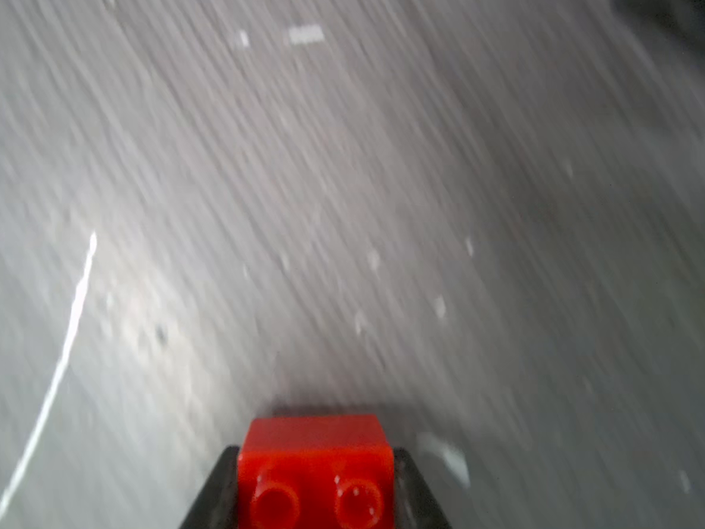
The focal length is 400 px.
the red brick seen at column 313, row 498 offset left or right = left by 0.4 cm
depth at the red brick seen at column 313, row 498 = 7.6 cm
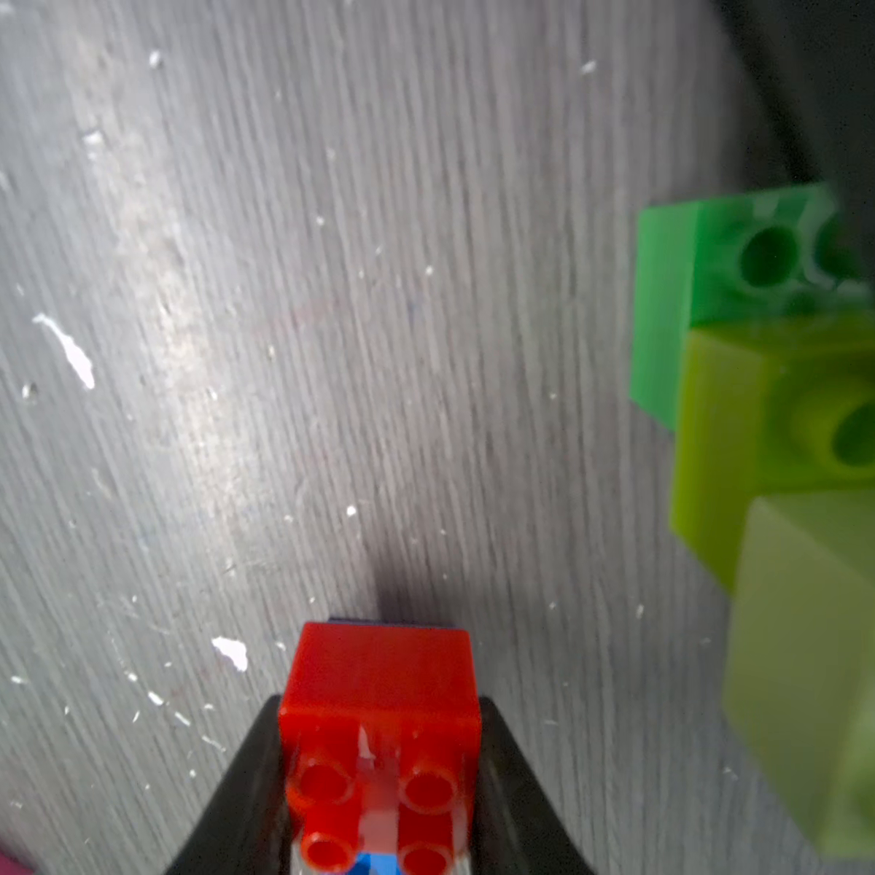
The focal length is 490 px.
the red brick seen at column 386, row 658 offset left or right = left by 0.3 cm
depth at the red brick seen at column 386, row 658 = 8.8 cm
